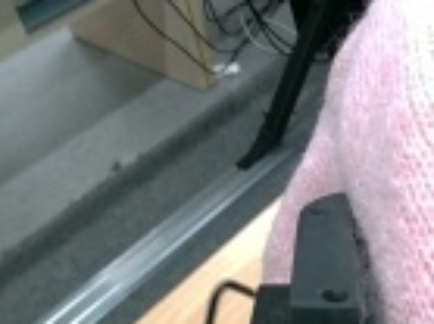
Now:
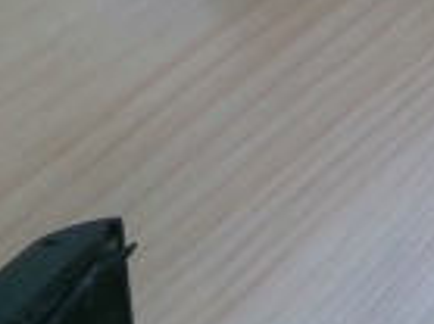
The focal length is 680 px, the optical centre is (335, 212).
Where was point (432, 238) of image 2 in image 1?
out of view
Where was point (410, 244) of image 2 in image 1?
out of view
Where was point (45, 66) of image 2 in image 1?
out of view
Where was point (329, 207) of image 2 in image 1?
out of view
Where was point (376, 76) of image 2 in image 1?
out of view
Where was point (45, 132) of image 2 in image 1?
out of view
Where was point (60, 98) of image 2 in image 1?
out of view
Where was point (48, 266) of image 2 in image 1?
on the gripper
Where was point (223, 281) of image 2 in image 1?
out of view
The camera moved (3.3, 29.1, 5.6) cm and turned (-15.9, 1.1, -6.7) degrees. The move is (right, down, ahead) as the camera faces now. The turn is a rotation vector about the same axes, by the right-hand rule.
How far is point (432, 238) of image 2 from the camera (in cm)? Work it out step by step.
Same point in image 1: out of view, so can't triangulate
Depth by eye ≈ 18.9 cm
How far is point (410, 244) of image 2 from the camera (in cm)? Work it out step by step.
Same point in image 1: out of view, so can't triangulate
Depth by eye ≈ 18.8 cm
